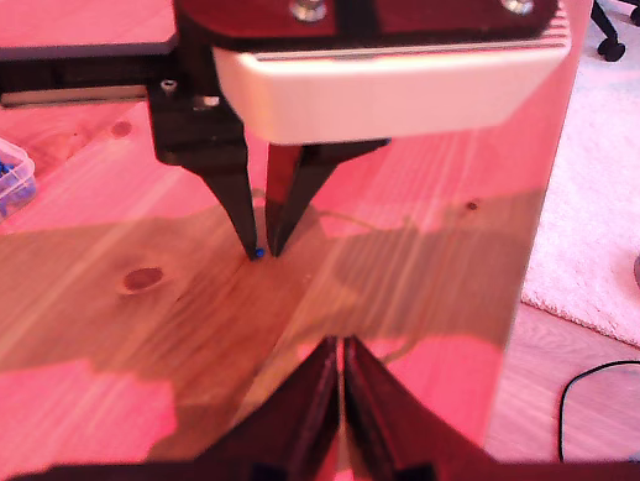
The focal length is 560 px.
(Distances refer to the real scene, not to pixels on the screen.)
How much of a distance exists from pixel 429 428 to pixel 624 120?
1.698 m

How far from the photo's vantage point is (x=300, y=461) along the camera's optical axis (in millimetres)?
83

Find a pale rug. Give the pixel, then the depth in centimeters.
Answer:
(620,176), 136.5 centimeters

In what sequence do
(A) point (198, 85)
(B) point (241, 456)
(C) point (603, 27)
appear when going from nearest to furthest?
(B) point (241, 456)
(A) point (198, 85)
(C) point (603, 27)

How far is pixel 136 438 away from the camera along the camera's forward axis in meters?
0.194

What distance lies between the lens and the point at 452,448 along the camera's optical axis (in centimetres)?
8.2

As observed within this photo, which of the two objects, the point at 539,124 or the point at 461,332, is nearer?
the point at 461,332

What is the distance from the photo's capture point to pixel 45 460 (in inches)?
7.31

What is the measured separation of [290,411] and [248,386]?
4.72 inches

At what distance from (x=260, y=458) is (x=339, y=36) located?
0.218ft

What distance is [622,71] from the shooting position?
1.724 m

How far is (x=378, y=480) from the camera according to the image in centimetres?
8.7

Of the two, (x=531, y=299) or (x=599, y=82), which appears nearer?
(x=531, y=299)

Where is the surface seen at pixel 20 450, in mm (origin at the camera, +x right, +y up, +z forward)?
(-99, -69, 187)

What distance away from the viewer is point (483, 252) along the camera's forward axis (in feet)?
0.883

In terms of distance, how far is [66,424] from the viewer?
0.637 feet

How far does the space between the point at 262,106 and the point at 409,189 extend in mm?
203

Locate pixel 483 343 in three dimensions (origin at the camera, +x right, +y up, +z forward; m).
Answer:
(0.068, -0.043, 0.235)
